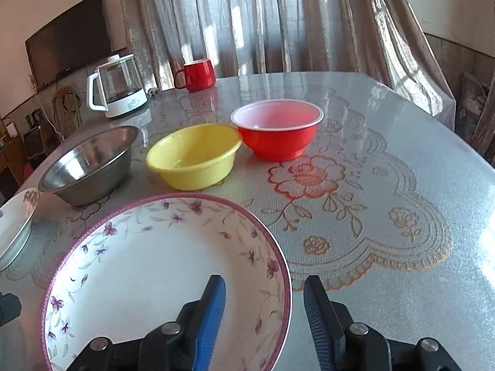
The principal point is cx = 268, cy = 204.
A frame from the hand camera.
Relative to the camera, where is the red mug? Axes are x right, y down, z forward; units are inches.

(-7.1, -15.6, 23.3)

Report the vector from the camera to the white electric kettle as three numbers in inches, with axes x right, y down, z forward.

(-15.4, -13.5, 20.8)

